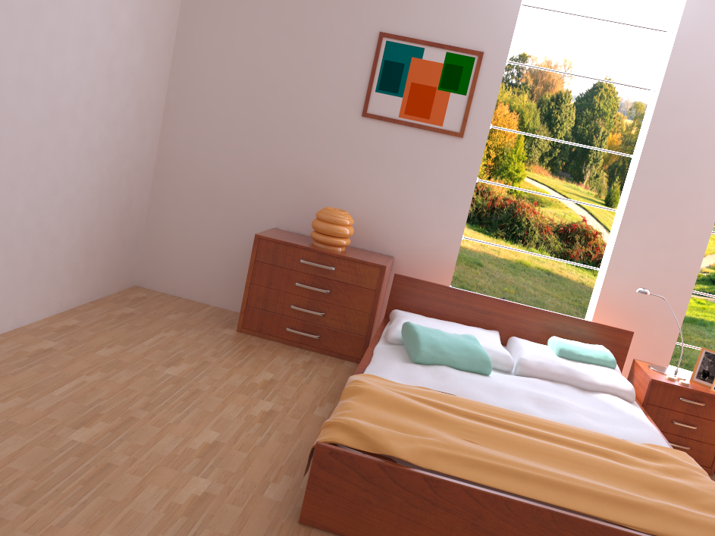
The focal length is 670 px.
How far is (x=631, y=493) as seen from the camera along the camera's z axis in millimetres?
2306

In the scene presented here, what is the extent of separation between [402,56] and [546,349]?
6.39ft

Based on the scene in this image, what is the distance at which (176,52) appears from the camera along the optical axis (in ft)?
14.3

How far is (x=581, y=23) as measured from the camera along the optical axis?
19.3 feet

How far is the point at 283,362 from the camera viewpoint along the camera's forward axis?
3778 millimetres

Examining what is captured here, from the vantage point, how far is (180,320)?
4105 millimetres

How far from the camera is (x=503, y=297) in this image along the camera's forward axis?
20.8ft

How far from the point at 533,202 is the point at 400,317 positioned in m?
2.88

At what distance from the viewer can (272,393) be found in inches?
130

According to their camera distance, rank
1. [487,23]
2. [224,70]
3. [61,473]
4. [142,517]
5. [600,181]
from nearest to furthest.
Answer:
1. [142,517]
2. [61,473]
3. [487,23]
4. [224,70]
5. [600,181]

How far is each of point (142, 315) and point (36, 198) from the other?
1.01 m

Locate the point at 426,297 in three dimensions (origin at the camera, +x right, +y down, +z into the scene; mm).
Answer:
(417, 179, 4073)

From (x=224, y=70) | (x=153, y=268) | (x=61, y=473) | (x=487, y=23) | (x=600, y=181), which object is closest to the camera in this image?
(x=61, y=473)

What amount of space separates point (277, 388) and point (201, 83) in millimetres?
2138

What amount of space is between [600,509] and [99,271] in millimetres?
3133

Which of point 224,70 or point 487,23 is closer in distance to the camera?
point 487,23

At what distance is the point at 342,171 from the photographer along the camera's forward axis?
4.30 metres

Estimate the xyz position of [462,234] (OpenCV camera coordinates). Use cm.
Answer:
(66, -21, 423)

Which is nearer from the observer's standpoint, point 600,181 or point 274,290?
point 274,290

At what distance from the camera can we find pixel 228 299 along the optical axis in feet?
14.9

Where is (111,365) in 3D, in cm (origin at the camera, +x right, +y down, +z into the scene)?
(-118, 47, 320)

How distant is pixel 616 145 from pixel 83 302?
180 inches

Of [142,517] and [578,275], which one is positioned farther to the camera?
[578,275]
